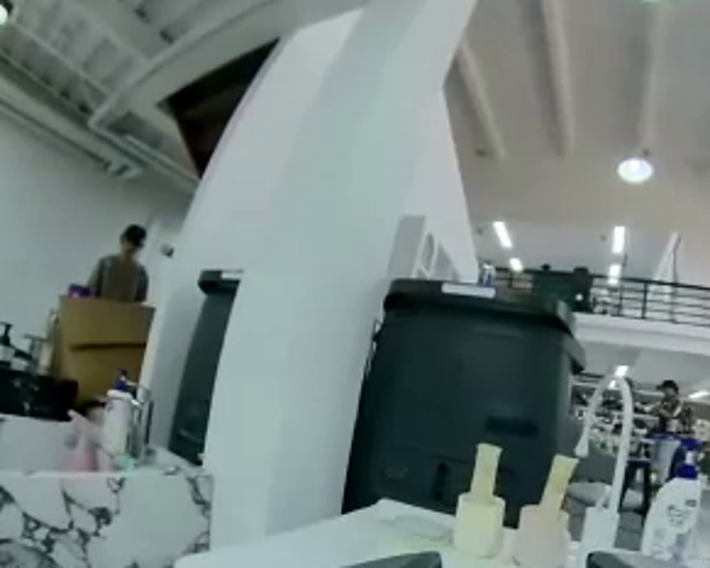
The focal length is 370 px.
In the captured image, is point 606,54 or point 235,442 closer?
point 235,442

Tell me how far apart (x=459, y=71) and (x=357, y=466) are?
572.1cm

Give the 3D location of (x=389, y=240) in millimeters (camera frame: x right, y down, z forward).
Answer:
(83, -112, 967)

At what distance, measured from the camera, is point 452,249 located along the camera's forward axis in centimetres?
304.8

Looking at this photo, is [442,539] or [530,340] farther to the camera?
[530,340]

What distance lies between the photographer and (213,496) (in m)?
0.73

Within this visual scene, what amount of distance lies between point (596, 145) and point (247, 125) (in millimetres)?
5784

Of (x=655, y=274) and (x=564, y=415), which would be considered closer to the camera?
(x=564, y=415)

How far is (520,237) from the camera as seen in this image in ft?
19.89

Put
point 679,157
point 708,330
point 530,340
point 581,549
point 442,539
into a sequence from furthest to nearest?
point 679,157, point 708,330, point 530,340, point 442,539, point 581,549

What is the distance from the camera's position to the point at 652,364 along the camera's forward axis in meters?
4.41

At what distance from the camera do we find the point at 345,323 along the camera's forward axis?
843 mm

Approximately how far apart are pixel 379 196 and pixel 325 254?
0.23m

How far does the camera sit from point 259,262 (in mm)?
867

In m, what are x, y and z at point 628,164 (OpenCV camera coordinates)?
(3.922, -2.106, 4.646)

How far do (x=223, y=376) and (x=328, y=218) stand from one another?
0.39 metres

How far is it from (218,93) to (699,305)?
6.51 meters

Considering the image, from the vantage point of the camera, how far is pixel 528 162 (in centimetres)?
598.4

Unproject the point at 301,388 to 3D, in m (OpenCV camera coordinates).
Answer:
(-0.110, 0.198, 0.733)

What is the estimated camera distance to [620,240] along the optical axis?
517.6cm

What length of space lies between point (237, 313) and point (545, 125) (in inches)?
248.03

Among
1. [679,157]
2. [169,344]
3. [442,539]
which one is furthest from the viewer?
[679,157]

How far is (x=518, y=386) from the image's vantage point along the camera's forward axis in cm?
76.0
